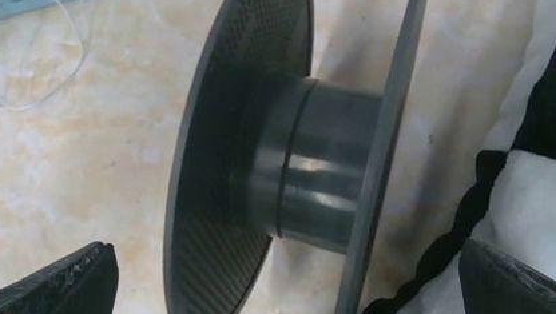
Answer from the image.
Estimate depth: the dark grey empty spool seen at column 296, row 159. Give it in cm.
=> 23.9 cm.
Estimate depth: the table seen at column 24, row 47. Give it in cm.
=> 44.1 cm.
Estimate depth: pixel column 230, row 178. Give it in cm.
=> 24.7 cm.
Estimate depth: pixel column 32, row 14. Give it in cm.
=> 44.3 cm.
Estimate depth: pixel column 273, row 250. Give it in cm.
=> 38.6 cm.
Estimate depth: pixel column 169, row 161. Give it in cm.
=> 40.8 cm.
